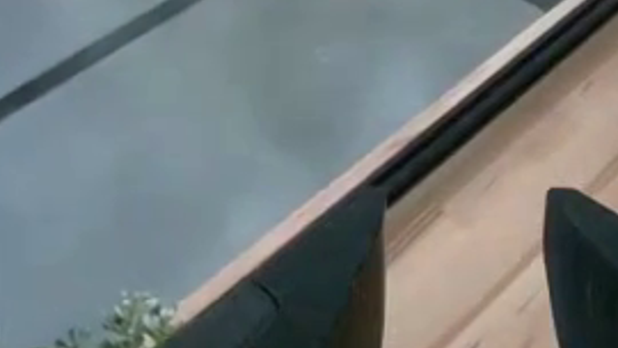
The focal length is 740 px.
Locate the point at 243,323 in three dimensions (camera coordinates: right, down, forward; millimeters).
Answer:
(-5, 13, 69)

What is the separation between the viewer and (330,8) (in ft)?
6.30

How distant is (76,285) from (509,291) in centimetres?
123.5

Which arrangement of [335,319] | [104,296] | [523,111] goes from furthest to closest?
[104,296] → [523,111] → [335,319]

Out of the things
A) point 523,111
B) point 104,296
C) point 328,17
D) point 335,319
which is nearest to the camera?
point 335,319

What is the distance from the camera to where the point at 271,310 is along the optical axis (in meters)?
0.07

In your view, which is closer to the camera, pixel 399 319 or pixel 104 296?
pixel 399 319

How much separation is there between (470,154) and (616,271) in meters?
0.46

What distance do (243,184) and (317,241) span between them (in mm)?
1541

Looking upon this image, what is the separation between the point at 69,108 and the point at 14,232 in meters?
0.34

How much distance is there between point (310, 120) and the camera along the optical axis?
1698mm

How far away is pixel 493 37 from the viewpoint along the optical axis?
1.76 m

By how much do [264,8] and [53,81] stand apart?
1.813 feet

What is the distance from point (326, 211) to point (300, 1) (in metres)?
1.53

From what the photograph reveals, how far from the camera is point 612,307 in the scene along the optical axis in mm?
79

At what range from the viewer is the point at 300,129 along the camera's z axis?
5.540 ft

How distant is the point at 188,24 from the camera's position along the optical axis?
6.465 ft

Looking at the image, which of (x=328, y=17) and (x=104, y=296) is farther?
(x=328, y=17)

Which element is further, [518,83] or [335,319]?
[518,83]

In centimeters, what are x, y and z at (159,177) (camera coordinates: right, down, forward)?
(-31.7, 0.3, 167.8)

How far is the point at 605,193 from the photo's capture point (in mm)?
490

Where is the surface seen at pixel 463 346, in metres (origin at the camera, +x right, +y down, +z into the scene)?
(0.094, 0.103, 0.447)

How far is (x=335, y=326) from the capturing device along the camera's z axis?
6.8cm
